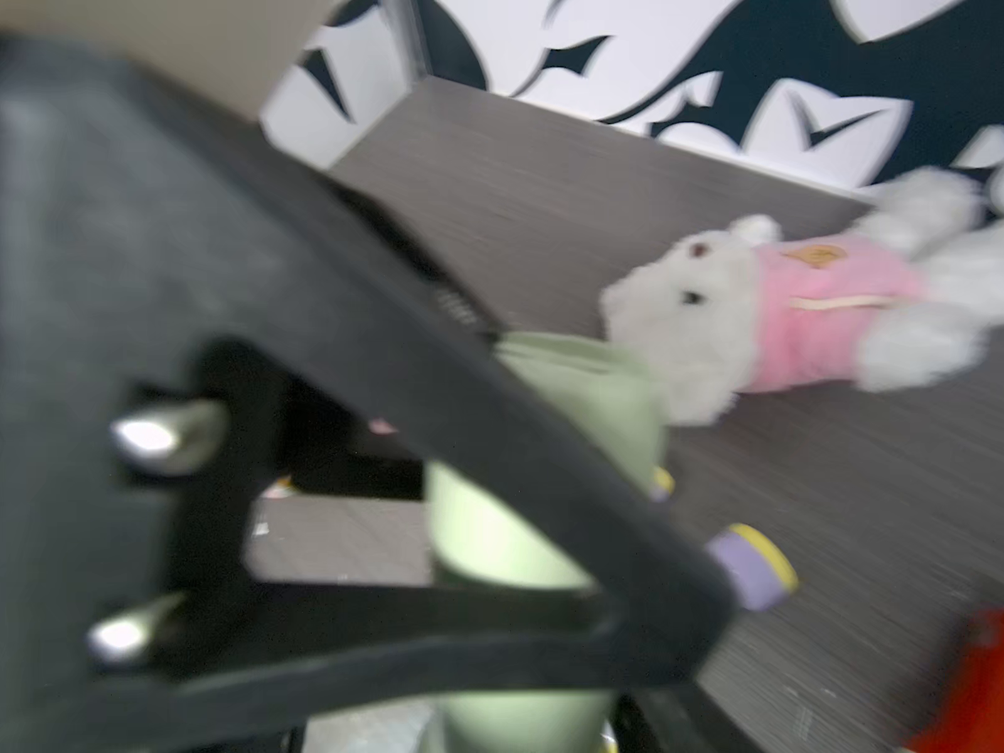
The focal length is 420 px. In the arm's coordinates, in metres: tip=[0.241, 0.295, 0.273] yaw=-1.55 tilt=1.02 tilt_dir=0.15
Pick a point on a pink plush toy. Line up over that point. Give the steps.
Pink plush toy: pixel (753, 312)
Where the gripper would land: (541, 644)
Offset right in the picture ≈ 0.165 m
Offset up in the picture ≈ 0.180 m
Picture right, in the arm's axes = (cos(yaw), sin(yaw)) = (cos(-1.55), sin(-1.55)) = (0.021, -1.000)
Picture up, in the arm's axes = (-sin(yaw), cos(yaw)) = (1.000, 0.021)
Move = offset right × picture right + offset up × picture up = 0.165 × (0.021, -1.000) + 0.180 × (1.000, 0.021) = (0.183, -0.161) m
New position = tip + move = (0.241, 0.295) + (0.183, -0.161) = (0.424, 0.134) m
Length of the move = √(0.183² + (-0.161)²) = 0.244 m
Lined up to begin with (within 0.02 m)? 0.244 ≥ 0.02, so no
